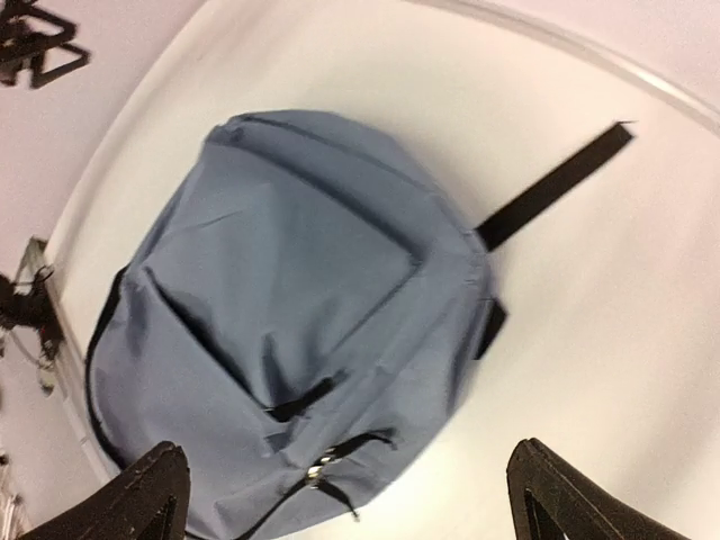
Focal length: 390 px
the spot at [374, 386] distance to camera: 24.5 centimetres
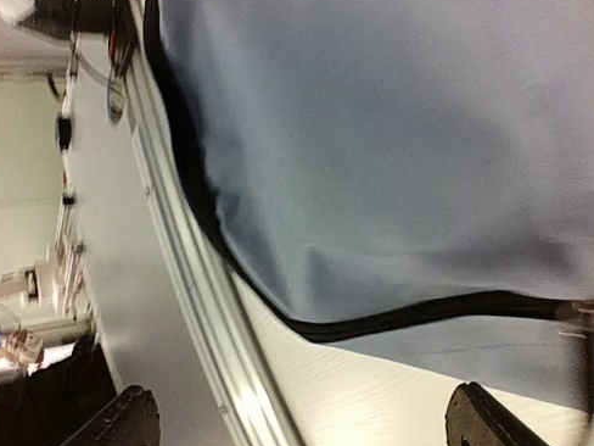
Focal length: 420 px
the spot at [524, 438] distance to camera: 6.5 centimetres
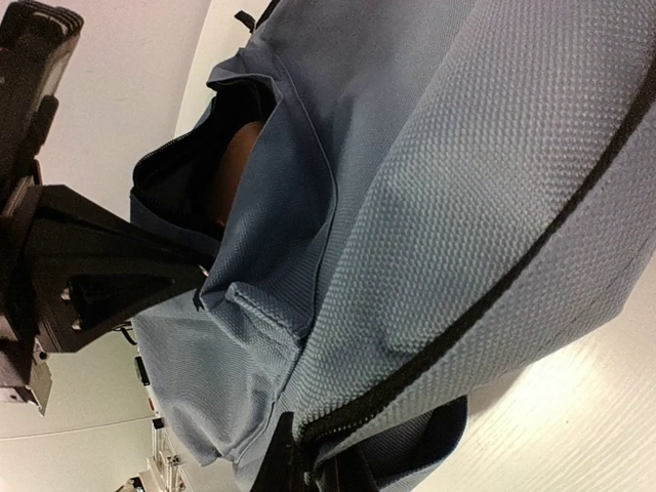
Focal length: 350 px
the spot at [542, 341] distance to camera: 8.2 centimetres
